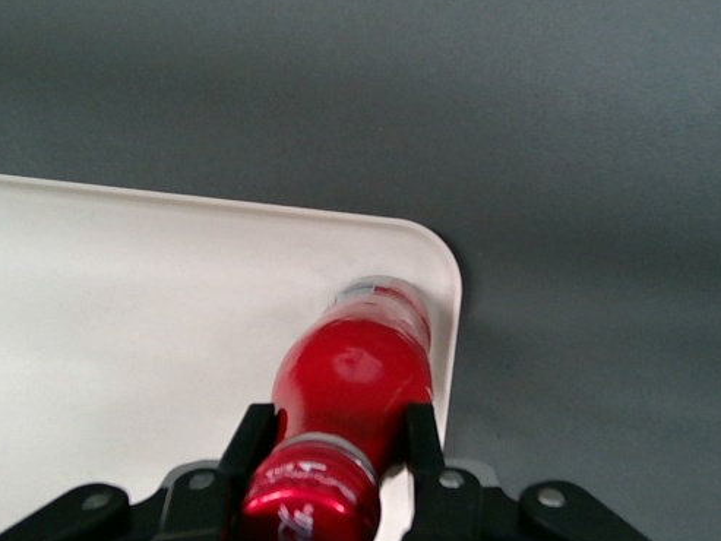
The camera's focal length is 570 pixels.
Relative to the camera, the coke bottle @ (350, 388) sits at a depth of 14.5cm.
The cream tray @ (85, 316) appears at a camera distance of 29.7cm.
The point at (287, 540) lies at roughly 10.8cm from the camera.
